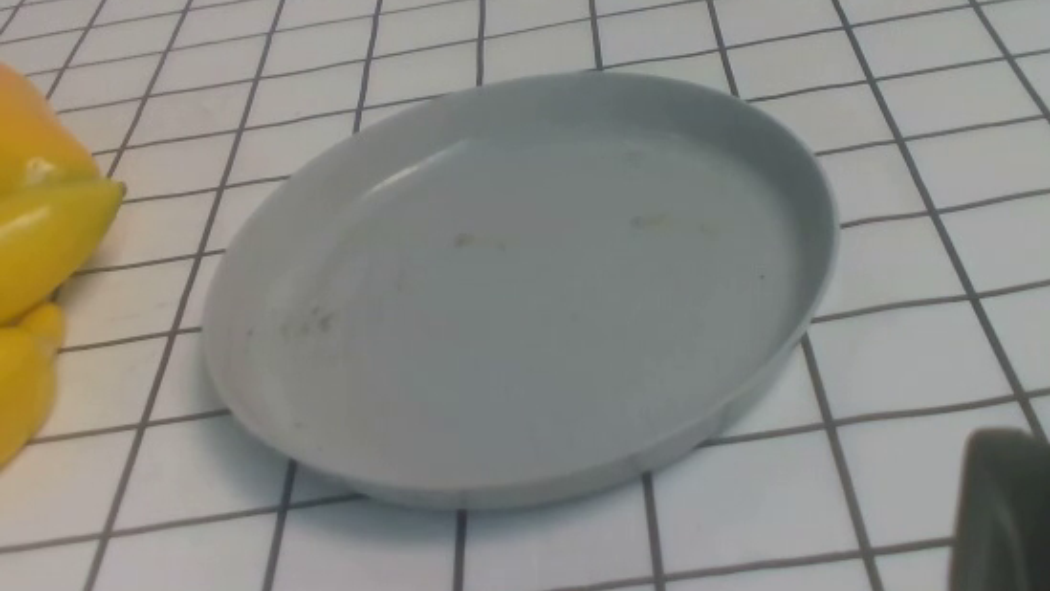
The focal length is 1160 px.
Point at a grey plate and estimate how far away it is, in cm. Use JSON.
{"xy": [528, 287], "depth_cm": 35.9}
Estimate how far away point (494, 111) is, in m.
0.421
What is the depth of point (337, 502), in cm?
30.9
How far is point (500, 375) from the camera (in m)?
0.331
